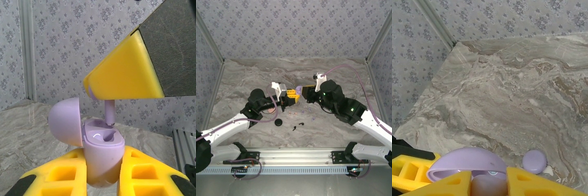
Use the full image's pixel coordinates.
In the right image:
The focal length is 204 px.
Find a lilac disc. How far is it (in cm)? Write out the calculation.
Pixel: (534, 161)
Endpoints: (524, 155), (546, 166)
Apparent size = √((546 − 524)² + (166 − 155)²) = 25 px
Physical size ≈ 4.9 cm
Depth = focal length × physical size ÷ apparent size = 204 × 4.9 ÷ 25 = 40.0 cm
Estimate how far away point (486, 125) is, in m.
0.544
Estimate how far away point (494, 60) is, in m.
0.694
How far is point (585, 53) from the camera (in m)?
0.543
